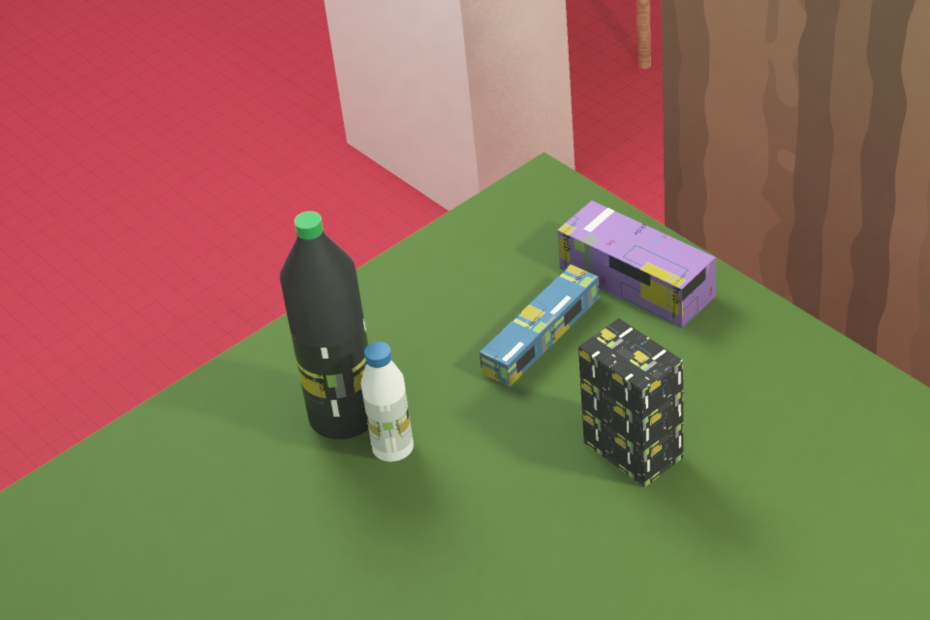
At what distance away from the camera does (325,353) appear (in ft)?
6.969

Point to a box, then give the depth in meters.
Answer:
(632, 401), 2.045 meters

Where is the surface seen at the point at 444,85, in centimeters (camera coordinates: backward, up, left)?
(-348.0, 42.6, 4.0)

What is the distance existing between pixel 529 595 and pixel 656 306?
0.471 metres

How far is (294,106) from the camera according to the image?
159.00 inches

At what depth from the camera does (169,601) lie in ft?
6.762

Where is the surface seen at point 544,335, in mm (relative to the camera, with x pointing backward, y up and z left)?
(-2287, -32, -100)

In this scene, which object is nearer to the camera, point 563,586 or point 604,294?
point 563,586

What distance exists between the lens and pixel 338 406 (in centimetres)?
218.4

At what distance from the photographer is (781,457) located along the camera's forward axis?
7.025 ft

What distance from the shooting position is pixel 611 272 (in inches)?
92.34

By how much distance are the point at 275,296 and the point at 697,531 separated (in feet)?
5.441

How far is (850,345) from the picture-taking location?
2.267 metres

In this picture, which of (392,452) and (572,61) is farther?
(572,61)

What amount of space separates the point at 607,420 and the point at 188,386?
0.554 m

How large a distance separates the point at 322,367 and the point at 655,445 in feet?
1.304

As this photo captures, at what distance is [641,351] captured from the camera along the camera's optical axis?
2060mm
